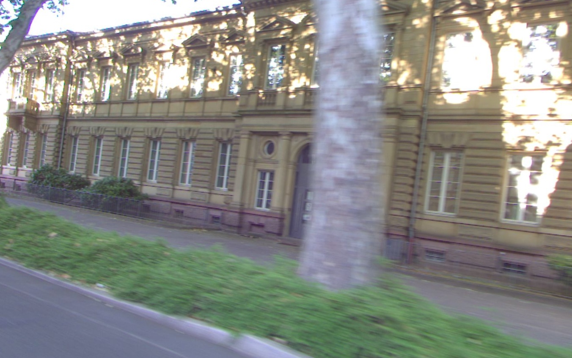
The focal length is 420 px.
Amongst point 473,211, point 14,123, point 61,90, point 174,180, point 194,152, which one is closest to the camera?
point 473,211

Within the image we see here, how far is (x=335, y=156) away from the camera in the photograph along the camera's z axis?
4.83m

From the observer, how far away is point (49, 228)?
761 cm

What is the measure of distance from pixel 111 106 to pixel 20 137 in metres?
9.16

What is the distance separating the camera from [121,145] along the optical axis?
2461 cm

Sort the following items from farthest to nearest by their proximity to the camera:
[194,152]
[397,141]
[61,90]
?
[61,90], [194,152], [397,141]

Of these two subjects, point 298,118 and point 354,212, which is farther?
point 298,118

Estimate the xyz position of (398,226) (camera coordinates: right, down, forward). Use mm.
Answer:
(3986, 1616, 14712)

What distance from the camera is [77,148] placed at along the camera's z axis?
26769 mm

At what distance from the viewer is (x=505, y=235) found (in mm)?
13656

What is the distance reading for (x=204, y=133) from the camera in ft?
68.5

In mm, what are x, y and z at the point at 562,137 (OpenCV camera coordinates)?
(8575, -1227, 13034)

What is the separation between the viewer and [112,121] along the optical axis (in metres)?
24.8

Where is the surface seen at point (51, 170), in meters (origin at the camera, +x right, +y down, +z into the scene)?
(-13.19, -0.44, 23.58)

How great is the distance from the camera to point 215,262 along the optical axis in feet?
19.9

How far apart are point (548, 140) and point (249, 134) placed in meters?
11.1

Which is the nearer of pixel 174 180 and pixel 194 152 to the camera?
pixel 174 180

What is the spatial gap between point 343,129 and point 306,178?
1248 centimetres

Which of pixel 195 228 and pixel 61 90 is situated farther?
pixel 61 90

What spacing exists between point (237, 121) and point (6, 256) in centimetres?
1278

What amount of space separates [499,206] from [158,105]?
17305 millimetres

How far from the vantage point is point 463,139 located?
14.5 metres

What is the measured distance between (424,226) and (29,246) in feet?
40.3
